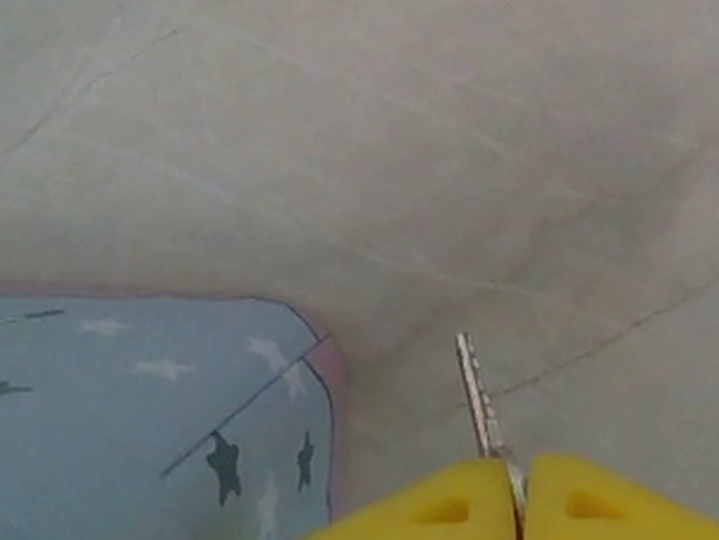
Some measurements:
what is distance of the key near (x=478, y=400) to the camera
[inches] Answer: About 5.2 inches
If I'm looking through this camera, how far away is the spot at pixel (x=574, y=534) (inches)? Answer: About 3.0 inches
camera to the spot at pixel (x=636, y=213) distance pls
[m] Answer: About 0.125 meters
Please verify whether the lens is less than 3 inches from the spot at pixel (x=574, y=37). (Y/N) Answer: N
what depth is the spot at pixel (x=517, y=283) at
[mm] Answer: About 130 millimeters
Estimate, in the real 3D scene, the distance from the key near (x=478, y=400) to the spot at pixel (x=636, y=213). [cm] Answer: About 3.4 centimeters
